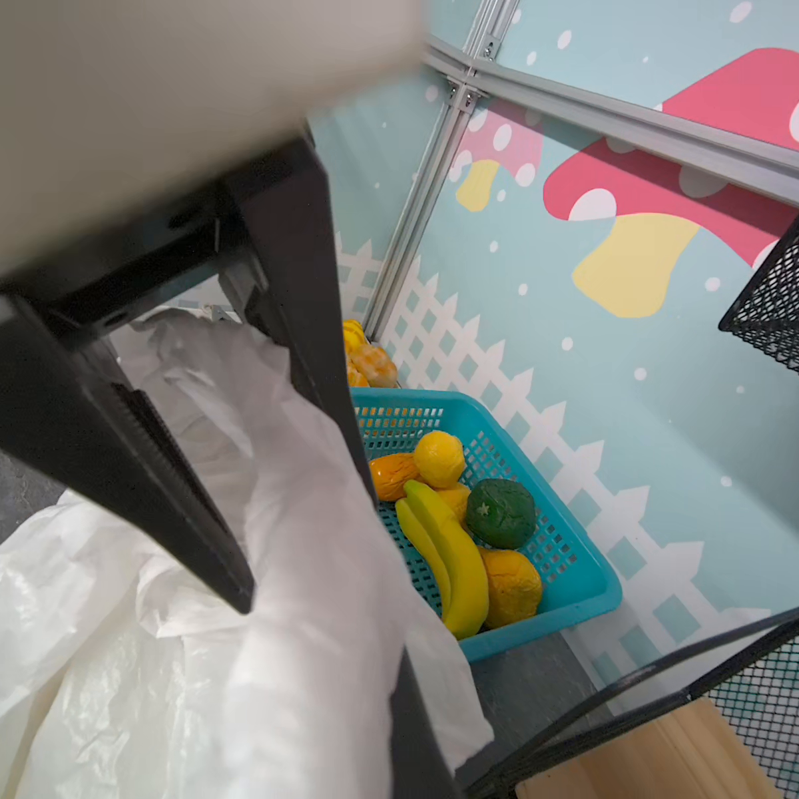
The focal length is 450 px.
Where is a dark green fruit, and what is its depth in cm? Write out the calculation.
Location: (499, 503)
Edges: (467, 509), (536, 518)
Apparent size = sqrt((536 - 467)**2 + (518 - 509)**2) = 70 px
Actual size ~ 6.6 cm
Depth = focal length * actual size / apparent size = 450 * 6.6 / 70 = 42.4 cm
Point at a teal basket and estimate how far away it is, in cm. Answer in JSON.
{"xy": [397, 414], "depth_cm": 51.5}
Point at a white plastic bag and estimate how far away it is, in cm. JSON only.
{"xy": [108, 686], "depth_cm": 11.3}
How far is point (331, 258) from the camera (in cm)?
9.1
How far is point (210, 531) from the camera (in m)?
0.092
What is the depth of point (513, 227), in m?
0.602
